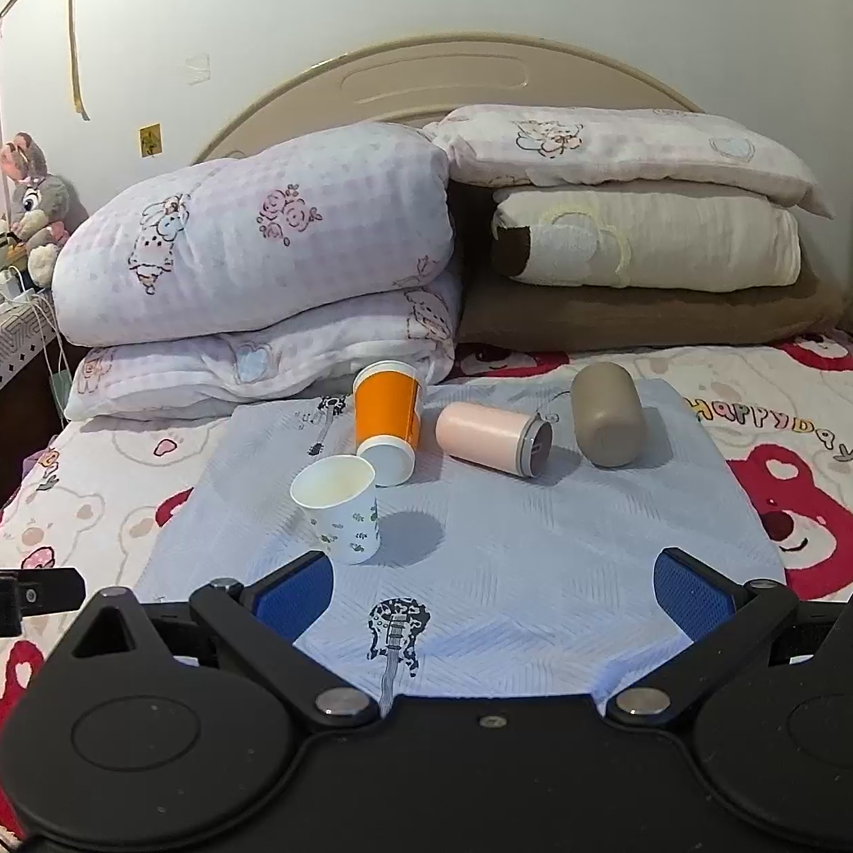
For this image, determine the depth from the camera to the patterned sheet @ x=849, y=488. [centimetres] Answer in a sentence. In this image, the depth of the patterned sheet @ x=849, y=488 is roughly 49.8 cm.
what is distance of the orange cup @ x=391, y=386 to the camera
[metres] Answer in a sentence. The z-distance from the camera to the orange cup @ x=391, y=386 is 0.557 m.
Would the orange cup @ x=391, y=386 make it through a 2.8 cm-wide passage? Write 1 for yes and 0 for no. 0
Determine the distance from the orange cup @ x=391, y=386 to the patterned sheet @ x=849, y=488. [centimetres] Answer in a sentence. The real-world distance between the orange cup @ x=391, y=386 and the patterned sheet @ x=849, y=488 is approximately 55.7 cm.
